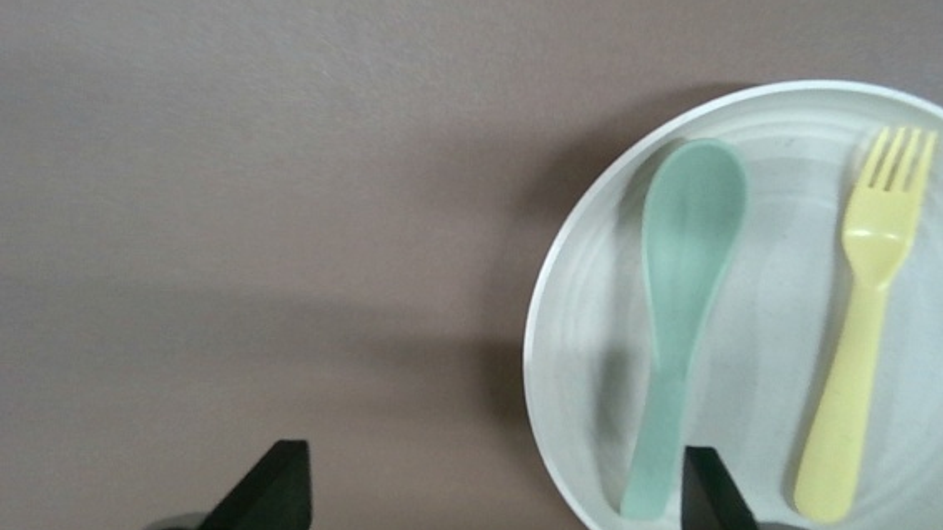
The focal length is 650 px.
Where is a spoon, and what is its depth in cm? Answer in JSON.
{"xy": [696, 195], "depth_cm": 23.1}
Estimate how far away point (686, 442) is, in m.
0.27
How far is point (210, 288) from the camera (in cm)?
24.6
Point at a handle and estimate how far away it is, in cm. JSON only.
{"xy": [829, 466], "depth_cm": 26.1}
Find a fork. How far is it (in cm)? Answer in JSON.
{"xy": [885, 203], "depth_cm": 24.3}
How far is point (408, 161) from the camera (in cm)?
24.0
